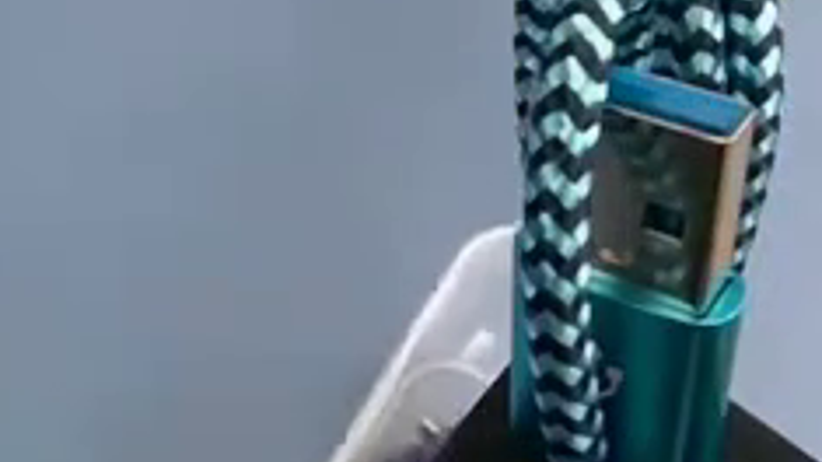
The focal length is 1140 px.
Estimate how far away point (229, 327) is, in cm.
35.9
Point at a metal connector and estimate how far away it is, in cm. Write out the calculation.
Pixel: (680, 127)
Endpoints: (650, 284), (687, 85)
Span in the image = √((687 − 650)² + (284 − 85)²) = 202 px
Actual span ≈ 1.3 cm
Distance from the camera = focal length × actual span ÷ span in the image = 1140 × 1.3 ÷ 202 = 7.3 cm
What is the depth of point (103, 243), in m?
0.355
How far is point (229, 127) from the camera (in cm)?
38.7
